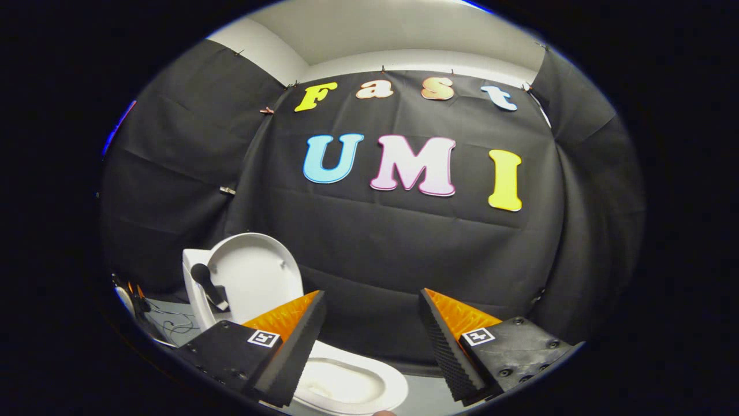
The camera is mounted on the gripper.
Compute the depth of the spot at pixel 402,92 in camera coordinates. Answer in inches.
38.1in.
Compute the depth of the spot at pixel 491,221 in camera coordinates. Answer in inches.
26.6in.
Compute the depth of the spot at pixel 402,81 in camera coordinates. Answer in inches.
39.5in.
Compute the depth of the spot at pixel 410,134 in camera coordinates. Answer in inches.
33.9in.
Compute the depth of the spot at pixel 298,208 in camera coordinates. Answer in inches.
36.3in.
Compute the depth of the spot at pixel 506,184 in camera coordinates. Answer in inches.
27.0in.
